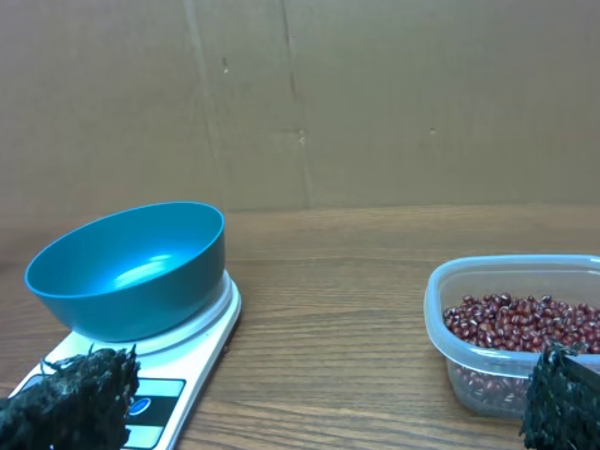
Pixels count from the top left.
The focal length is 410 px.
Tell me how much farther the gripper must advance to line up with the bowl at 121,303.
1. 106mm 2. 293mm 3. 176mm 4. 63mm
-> 3. 176mm
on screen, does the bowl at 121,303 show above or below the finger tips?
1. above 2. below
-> 1. above
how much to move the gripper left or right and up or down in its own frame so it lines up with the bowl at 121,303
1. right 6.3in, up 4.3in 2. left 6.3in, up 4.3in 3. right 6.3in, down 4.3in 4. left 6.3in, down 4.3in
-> 4. left 6.3in, down 4.3in
